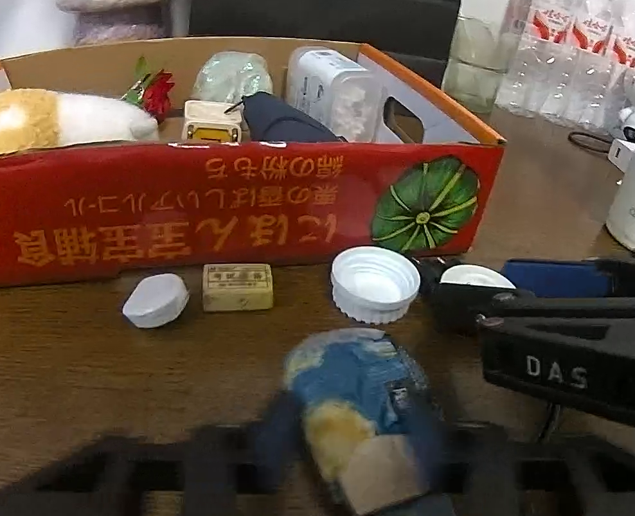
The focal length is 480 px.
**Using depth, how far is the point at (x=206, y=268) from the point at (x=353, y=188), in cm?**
About 7.4 centimeters

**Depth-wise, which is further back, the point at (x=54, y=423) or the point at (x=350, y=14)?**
The point at (x=350, y=14)

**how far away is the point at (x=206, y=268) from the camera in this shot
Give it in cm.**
About 21.1 centimeters

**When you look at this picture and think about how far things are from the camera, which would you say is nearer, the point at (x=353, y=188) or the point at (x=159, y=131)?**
The point at (x=353, y=188)

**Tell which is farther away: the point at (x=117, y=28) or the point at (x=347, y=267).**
The point at (x=117, y=28)

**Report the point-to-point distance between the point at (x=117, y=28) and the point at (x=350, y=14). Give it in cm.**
About 22.0 centimeters

